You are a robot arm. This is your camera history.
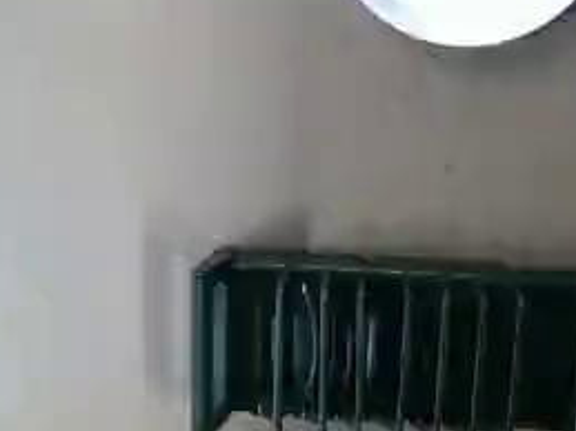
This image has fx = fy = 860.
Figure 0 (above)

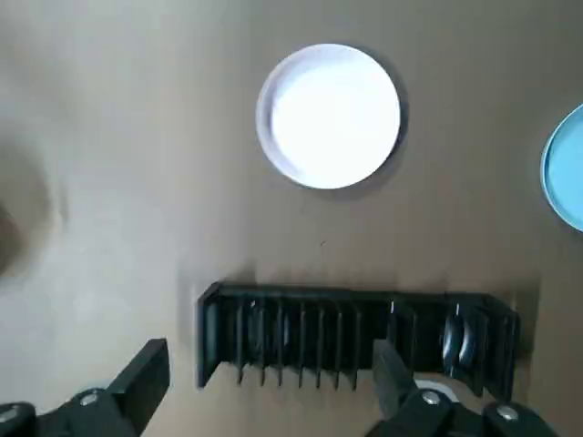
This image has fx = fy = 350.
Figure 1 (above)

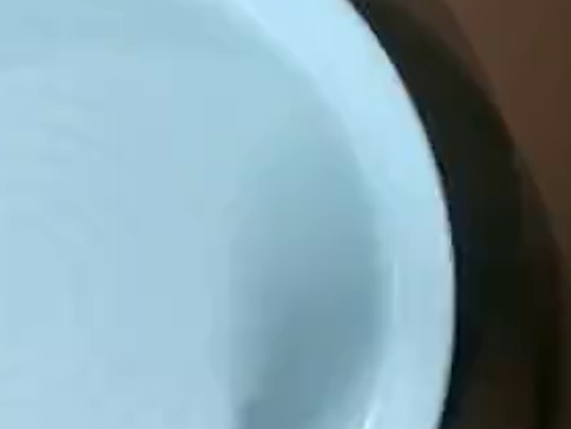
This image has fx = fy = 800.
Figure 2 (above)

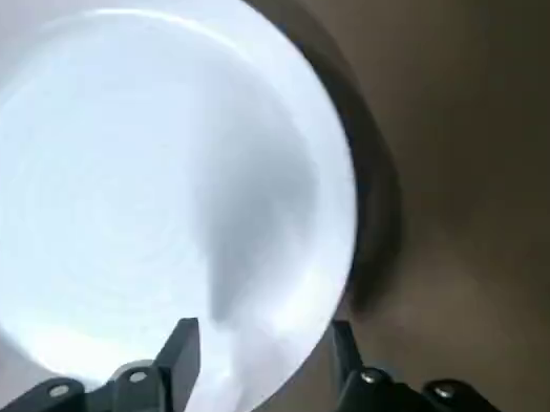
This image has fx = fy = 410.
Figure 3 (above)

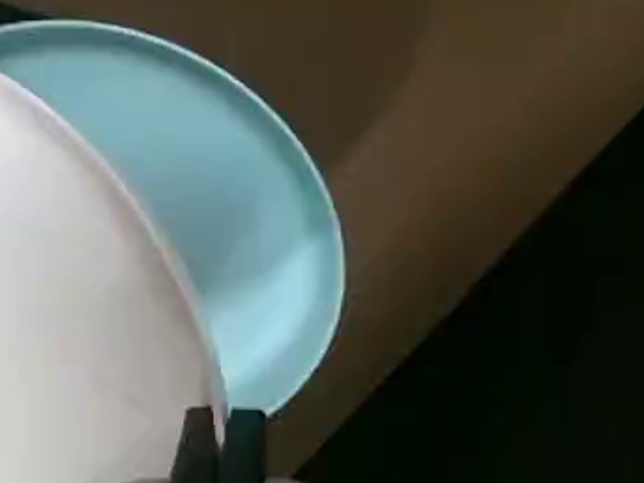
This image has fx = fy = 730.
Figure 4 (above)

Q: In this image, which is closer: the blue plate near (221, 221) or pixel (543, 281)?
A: The blue plate near (221, 221), it seems.
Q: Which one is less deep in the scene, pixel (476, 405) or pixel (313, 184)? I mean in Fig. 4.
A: Going with pixel (313, 184).
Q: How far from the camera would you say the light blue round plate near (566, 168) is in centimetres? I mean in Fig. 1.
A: Maybe 47.4 cm.
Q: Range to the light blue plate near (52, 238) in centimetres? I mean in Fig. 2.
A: The depth is 17.0 cm.
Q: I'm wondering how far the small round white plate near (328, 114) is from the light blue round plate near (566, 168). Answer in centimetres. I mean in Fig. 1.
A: About 33.1 cm, straight-line.
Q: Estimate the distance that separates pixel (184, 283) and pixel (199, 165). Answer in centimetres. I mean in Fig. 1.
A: About 17.6 cm apart.
